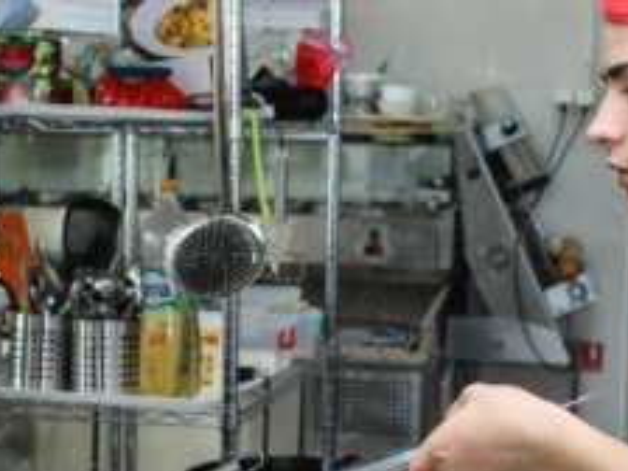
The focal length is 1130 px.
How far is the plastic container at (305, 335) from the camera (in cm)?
207.8
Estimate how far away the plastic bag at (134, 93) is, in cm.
176.9
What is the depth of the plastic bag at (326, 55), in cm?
200.6
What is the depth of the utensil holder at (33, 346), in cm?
169.8
